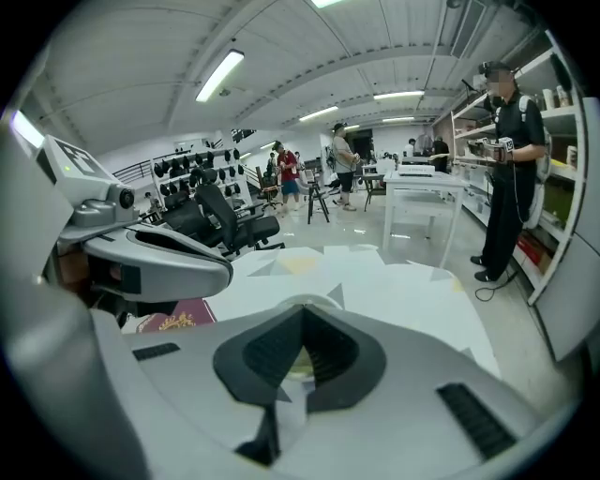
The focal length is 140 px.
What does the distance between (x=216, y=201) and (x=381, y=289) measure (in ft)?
4.890

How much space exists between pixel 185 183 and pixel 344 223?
10.420ft

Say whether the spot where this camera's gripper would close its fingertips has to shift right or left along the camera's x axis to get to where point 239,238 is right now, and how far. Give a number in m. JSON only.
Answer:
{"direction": "left", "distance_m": 0.623}

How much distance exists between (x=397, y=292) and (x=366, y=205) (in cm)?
267.4

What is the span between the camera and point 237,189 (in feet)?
10.935

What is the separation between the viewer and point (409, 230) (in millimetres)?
1671

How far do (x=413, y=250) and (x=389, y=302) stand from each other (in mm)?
1534

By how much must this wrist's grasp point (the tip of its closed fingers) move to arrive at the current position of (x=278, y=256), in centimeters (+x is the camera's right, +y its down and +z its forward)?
(-5.8, -0.2, 25.3)

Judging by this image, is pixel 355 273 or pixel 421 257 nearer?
pixel 355 273

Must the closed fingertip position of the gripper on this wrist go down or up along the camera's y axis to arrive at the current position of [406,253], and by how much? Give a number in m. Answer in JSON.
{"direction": "down", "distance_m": 0.125}

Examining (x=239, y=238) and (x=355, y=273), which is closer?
(x=355, y=273)

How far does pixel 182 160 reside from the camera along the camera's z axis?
6.962 feet

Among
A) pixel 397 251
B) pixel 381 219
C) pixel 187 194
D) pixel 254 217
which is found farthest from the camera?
pixel 381 219

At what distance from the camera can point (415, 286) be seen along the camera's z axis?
19.4 centimetres

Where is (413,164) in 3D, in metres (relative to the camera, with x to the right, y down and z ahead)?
(0.862, -0.567, 0.872)

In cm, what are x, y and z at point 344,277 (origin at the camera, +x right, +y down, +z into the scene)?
(7.6, 7.6, 25.4)

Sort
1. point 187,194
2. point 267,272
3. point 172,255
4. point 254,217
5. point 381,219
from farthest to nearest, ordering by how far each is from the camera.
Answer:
point 381,219 → point 187,194 → point 254,217 → point 267,272 → point 172,255

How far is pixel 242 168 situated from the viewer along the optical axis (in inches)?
128.00

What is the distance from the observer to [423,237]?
1455 mm

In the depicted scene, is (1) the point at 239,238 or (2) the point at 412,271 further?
(1) the point at 239,238

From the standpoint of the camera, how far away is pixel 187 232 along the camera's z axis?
1497mm

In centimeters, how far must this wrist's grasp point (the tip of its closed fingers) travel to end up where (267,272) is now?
21.9

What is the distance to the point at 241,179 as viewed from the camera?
11.156ft

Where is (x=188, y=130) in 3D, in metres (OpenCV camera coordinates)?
(-3.140, -2.895, 2.661)

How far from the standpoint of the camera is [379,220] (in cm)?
210.1

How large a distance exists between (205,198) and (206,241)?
0.578m

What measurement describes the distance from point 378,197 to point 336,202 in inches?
45.29
